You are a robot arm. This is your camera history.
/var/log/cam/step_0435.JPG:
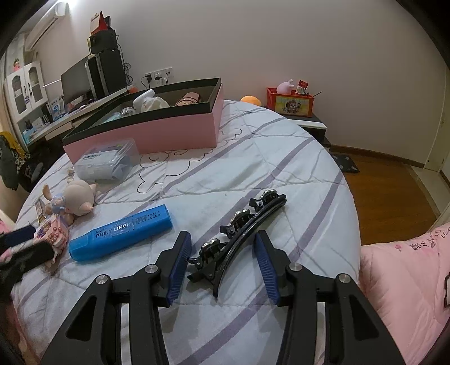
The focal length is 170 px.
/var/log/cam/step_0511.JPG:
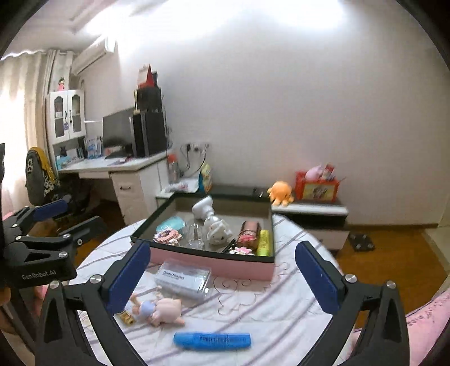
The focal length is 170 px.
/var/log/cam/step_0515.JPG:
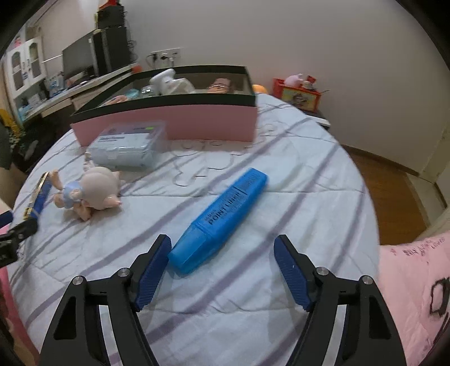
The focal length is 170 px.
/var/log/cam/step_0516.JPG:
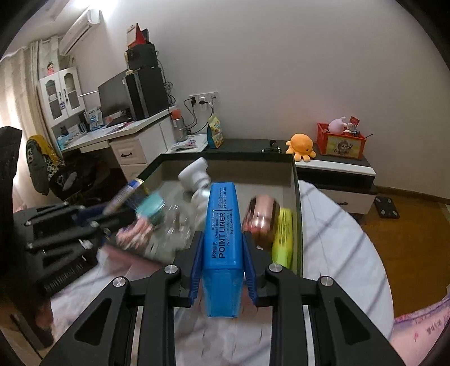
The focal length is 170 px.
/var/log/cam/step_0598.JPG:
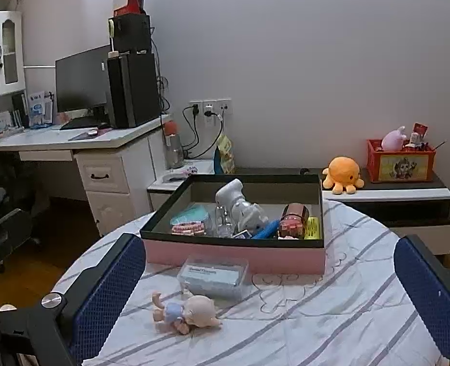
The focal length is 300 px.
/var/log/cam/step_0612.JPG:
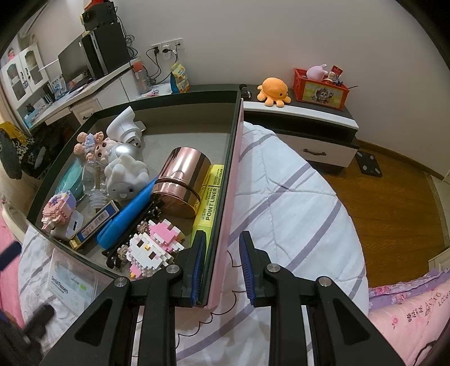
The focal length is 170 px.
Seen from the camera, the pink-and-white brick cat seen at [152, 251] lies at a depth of twelve centimetres.
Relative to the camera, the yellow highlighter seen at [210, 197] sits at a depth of sixteen centimetres.
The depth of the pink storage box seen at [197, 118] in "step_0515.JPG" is eighteen centimetres.
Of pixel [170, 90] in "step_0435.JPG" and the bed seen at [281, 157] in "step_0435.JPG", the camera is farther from pixel [170, 90] in "step_0435.JPG".
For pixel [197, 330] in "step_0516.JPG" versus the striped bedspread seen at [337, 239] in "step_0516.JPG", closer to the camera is pixel [197, 330] in "step_0516.JPG".
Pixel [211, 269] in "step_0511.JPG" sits twenty-eight centimetres from the camera.
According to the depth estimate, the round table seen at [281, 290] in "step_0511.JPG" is twenty-five centimetres from the camera.
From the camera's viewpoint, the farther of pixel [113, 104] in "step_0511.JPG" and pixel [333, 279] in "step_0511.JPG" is pixel [113, 104] in "step_0511.JPG".
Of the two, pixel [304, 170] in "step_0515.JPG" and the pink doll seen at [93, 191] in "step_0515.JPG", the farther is pixel [304, 170] in "step_0515.JPG".
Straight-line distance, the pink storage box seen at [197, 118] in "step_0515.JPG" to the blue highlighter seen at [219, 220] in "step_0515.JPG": thirteen centimetres.
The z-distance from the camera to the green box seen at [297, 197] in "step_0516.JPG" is twenty-one centimetres.
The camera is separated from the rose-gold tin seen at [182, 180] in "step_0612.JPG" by fourteen centimetres.
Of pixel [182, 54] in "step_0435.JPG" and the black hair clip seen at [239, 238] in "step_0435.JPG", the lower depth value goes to the black hair clip seen at [239, 238] in "step_0435.JPG".
